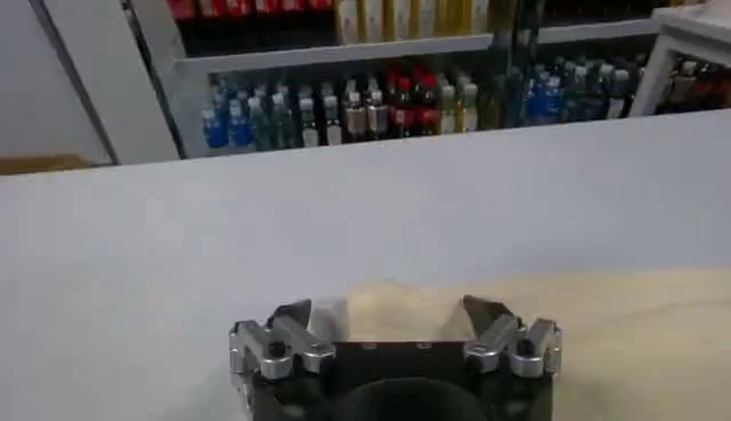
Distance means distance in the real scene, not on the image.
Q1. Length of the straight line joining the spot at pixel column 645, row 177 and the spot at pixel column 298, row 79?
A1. roughly 112.1 cm

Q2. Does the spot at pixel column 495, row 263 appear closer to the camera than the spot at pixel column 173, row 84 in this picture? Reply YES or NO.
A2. YES

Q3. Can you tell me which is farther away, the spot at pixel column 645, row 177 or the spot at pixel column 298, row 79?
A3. the spot at pixel column 298, row 79

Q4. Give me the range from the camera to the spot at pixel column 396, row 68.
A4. roughly 123.5 cm

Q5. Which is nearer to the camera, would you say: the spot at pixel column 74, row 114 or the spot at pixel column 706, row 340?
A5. the spot at pixel column 706, row 340

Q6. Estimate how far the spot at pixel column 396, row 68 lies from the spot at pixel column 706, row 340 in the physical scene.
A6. roughly 117.6 cm

